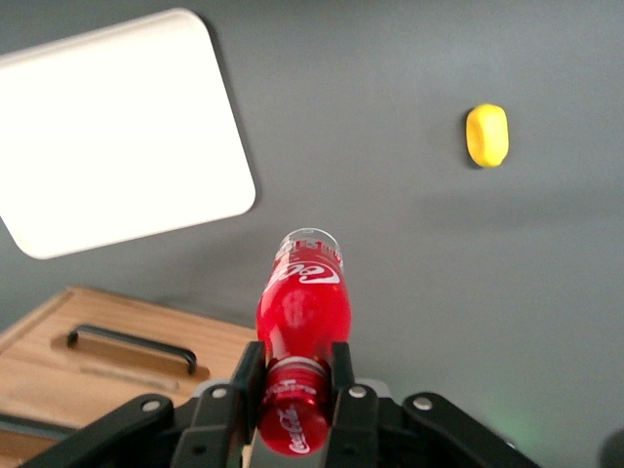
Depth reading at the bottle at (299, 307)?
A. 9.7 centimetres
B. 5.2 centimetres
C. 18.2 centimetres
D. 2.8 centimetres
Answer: C
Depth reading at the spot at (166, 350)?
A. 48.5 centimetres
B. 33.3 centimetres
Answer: A
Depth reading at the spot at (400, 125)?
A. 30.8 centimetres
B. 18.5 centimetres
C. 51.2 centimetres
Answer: C
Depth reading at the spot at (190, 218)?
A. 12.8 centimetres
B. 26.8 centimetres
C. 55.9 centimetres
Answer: C
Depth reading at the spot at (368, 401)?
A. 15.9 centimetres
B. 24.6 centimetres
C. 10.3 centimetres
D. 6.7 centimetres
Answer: C
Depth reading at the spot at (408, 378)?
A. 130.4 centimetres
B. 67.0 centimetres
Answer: B
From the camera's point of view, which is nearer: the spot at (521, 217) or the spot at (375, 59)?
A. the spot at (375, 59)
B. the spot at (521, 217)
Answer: A
